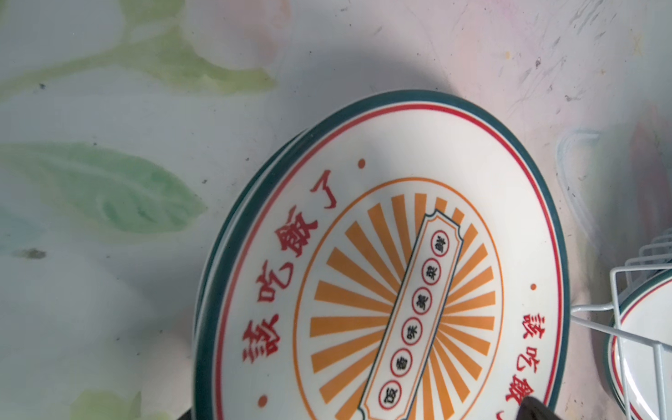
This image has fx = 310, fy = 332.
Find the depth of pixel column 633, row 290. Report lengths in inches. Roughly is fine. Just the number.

8

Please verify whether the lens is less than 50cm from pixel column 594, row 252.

yes

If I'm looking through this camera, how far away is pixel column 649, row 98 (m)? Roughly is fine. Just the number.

0.29

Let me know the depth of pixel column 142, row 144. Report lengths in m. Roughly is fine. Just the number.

0.12

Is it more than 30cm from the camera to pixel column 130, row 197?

no

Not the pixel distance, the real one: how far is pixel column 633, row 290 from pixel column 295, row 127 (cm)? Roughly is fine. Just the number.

26

